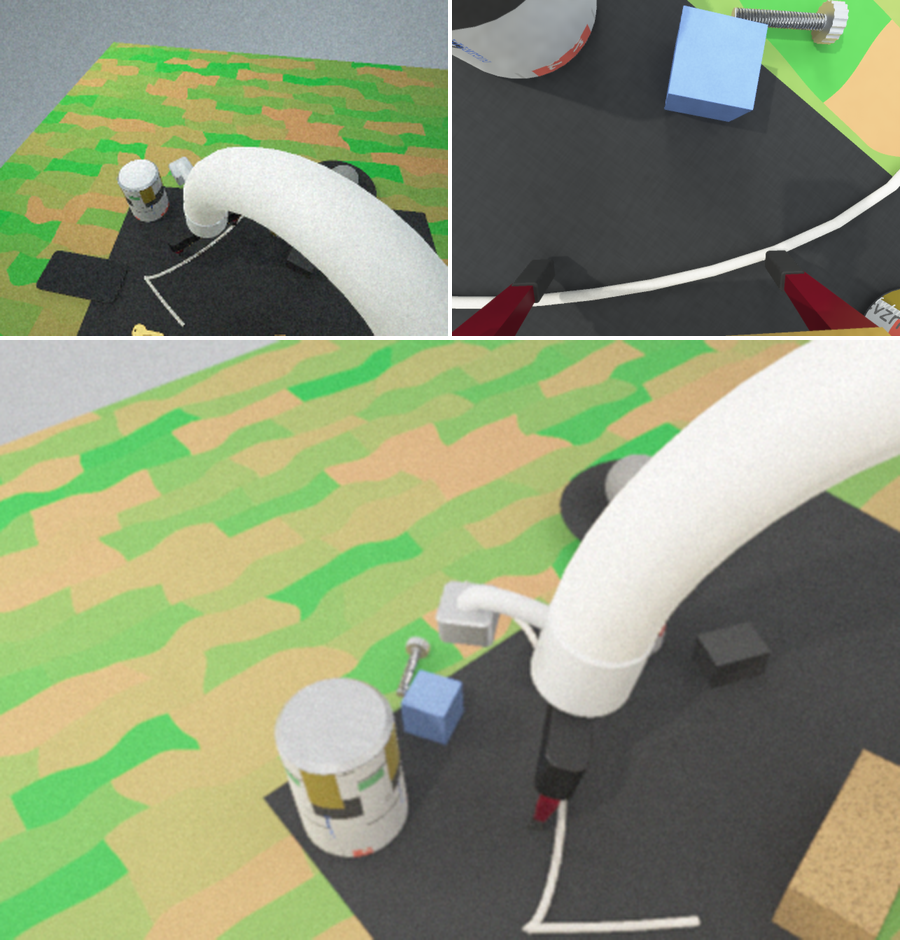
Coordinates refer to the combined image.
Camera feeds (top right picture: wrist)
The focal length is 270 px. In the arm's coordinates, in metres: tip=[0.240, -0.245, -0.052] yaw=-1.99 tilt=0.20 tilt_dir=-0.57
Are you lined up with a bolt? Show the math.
Bolt: pixel (820, 21)
Going straight down, the gripper lands at: (661, 256)
Gap right in the image ≈ 0.079 m
Gap up in the image ≈ 0.116 m
Image right, in the arm's axes = (cos(yaw), sin(yaw)) = (cos(-1.99), sin(-1.99)) = (-0.407, -0.913)
Image up, in the arm's axes = (-sin(yaw), cos(yaw)) = (0.913, -0.407)
Move = gap right · image right + gap up · image up = 0.079 · (-0.407, -0.913) + 0.116 · (0.913, -0.407) = (0.074, -0.119) m
Target = tip + move = (0.240, -0.245) + (0.074, -0.119) = (0.314, -0.364) m
Length of the move = √(0.074² + (-0.119)²) = 0.140 m
Lined up (within 0.02 m)? 0.140 ≥ 0.02, so no
